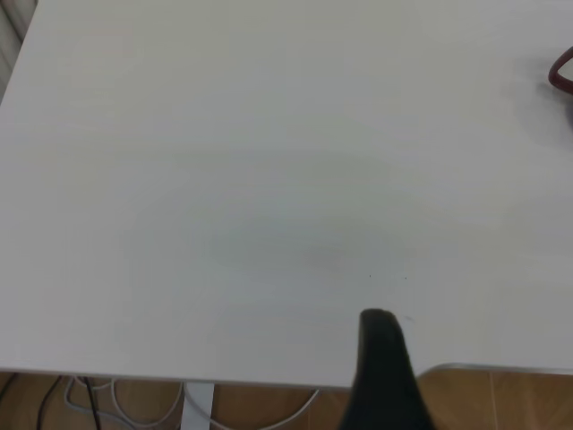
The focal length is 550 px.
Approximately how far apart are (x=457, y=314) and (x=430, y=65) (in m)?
0.28

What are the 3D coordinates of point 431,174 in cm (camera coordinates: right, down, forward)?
(13.5, -4.6, 53.7)

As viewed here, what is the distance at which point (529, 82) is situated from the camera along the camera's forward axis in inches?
23.01

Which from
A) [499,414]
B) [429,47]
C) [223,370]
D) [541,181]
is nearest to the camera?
[223,370]

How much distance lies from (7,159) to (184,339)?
0.26m

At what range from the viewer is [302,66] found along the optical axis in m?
0.59

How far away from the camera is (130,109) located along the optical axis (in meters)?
0.57

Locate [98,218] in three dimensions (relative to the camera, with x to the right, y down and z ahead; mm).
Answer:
(-182, -3, 517)

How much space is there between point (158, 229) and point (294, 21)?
0.944 ft

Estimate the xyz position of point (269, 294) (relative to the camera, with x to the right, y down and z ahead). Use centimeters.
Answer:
(-2.0, 6.4, 48.4)

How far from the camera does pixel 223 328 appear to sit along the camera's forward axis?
47.1cm

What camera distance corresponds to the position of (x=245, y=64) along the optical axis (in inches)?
23.46

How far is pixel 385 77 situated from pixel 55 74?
35.2cm

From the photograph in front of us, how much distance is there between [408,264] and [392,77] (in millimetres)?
214

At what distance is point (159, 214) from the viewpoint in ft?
1.70

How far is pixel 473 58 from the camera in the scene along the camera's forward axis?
23.57 inches

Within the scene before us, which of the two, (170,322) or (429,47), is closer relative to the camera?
(170,322)

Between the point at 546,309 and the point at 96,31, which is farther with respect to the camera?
the point at 96,31

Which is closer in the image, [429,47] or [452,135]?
[452,135]

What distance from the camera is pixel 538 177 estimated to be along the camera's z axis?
0.54 metres

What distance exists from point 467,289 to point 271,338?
178 mm

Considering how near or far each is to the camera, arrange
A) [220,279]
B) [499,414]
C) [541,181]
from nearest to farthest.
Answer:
[220,279], [541,181], [499,414]

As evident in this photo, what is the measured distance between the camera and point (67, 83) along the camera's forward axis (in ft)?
1.92
